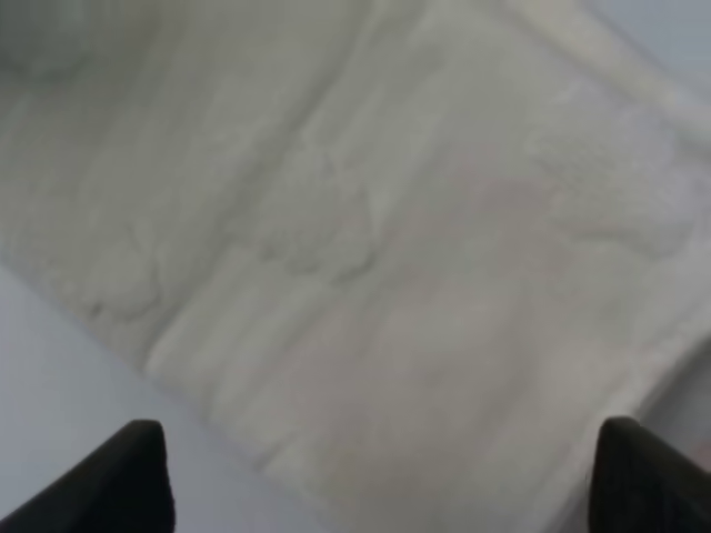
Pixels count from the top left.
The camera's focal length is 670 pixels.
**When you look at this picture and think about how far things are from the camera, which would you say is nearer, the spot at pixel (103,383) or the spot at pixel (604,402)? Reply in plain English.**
Of the spot at pixel (103,383) and the spot at pixel (604,402), the camera is closer to the spot at pixel (604,402).

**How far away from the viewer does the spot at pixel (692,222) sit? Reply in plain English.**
Seen from the camera, the spot at pixel (692,222) lies at a depth of 146mm.

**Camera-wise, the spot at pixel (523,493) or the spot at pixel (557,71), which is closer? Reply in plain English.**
Of the spot at pixel (557,71) and the spot at pixel (523,493), the one nearer the lens is the spot at pixel (557,71).

